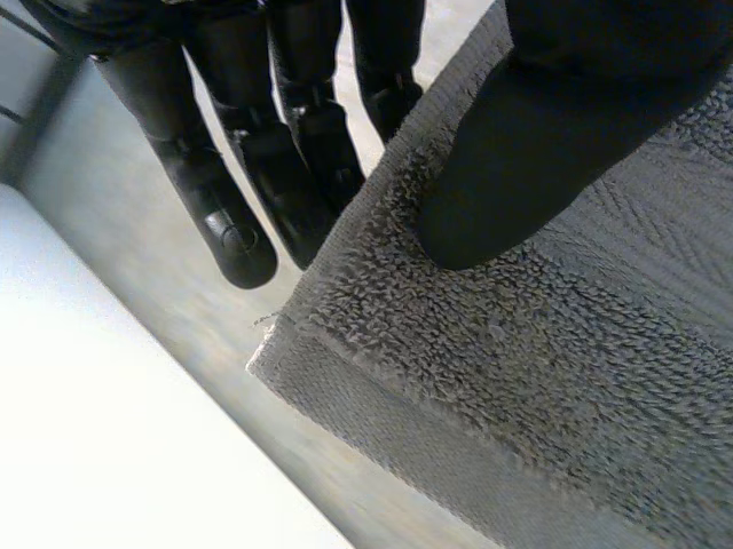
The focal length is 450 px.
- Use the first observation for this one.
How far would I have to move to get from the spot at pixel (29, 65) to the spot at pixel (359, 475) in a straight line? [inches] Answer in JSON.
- {"estimate_in": 48.1}
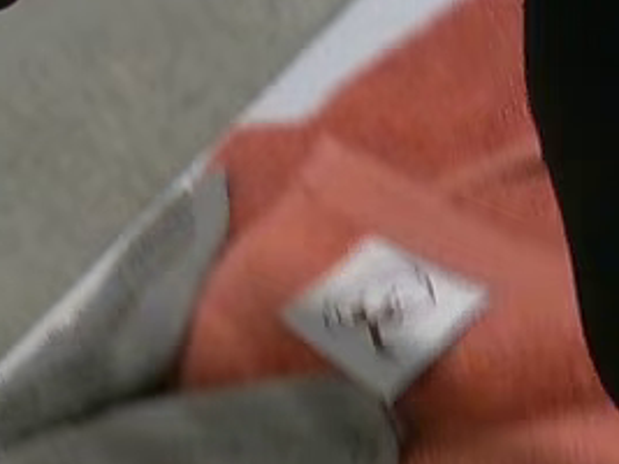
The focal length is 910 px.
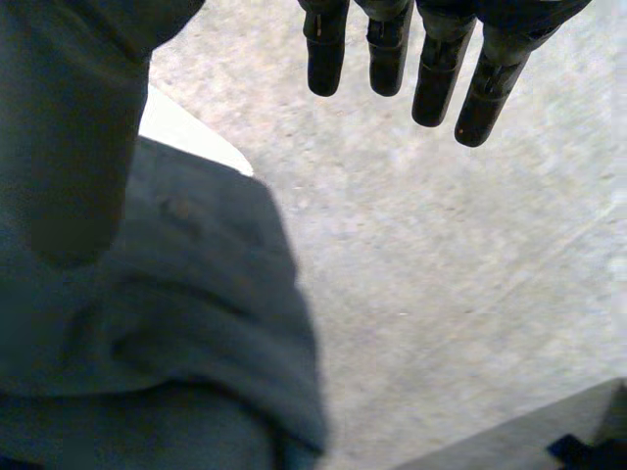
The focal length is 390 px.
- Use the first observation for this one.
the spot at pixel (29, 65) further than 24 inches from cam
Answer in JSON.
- {"estimate": true}
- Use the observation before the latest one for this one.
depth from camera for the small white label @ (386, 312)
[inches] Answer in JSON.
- {"estimate_in": 8.5}
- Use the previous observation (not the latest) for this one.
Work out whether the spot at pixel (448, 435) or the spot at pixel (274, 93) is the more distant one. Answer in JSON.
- {"estimate": "spot at pixel (274, 93)"}
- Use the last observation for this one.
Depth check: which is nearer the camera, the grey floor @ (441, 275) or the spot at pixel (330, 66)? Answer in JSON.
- {"estimate": "spot at pixel (330, 66)"}
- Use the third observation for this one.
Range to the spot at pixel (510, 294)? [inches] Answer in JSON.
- {"estimate_in": 29.4}
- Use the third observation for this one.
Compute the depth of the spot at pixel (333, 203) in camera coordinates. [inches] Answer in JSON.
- {"estimate_in": 24.7}
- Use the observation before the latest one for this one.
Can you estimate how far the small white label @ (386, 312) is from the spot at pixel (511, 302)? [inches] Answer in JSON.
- {"estimate_in": 1.2}
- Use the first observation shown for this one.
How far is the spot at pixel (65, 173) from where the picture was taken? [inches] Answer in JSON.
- {"estimate_in": 41.3}
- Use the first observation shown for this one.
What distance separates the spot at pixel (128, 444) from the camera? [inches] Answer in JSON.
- {"estimate_in": 21.7}
